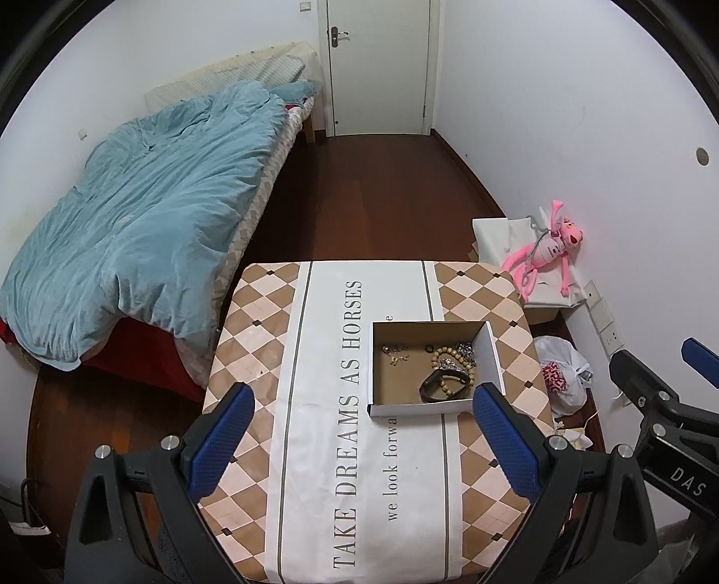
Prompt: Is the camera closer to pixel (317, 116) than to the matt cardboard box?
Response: nope

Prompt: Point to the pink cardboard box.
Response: not visible

